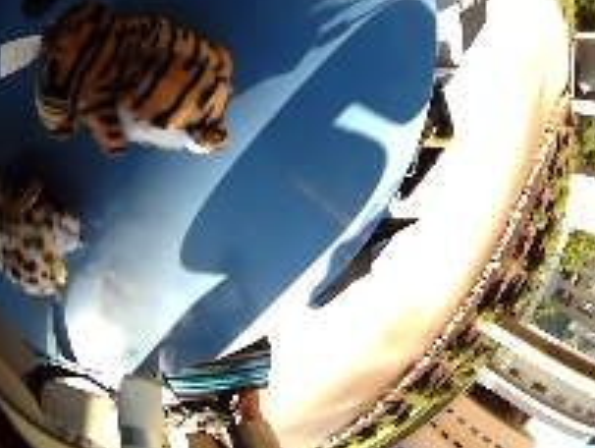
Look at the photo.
Okay, pixel x=184, y=275 versus pixel x=405, y=310: which one's closer to the camera?
1. pixel x=184, y=275
2. pixel x=405, y=310
-> 1
Along the viewing direction, how far away is pixel x=125, y=89?
1. 4.7 cm
2. 40.6 cm
3. 9.7 cm
4. 19.8 cm
-> 3
Depth check: which is nearer the camera, pixel x=511, y=128 or pixel x=346, y=166?
1. pixel x=346, y=166
2. pixel x=511, y=128
-> 1
